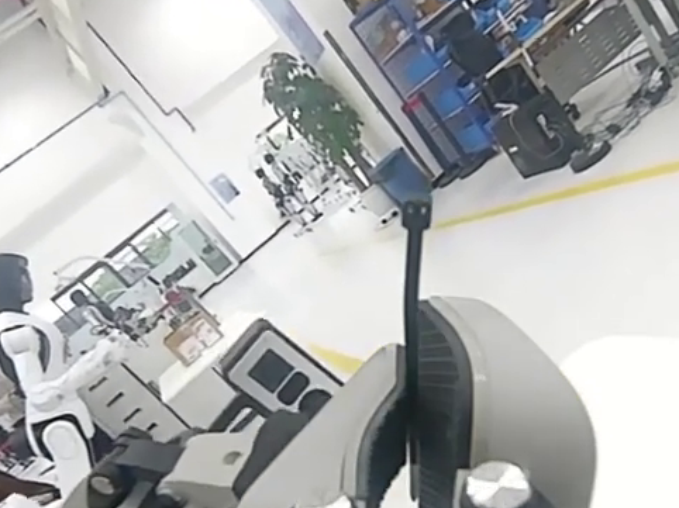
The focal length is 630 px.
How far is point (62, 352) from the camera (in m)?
2.500
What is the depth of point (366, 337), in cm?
372.3
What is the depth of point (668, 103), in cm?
346.6
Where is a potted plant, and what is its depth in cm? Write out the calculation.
Location: (313, 110)
Opposite edges: (266, 65), (370, 168)
Apparent size = √((370 − 266)² + (168 − 65)²) = 146 px
Actual size ≈ 124.6 cm
Distance = focal length × actual size / apparent size = 630 × 124.6 / 146 = 537.7 cm
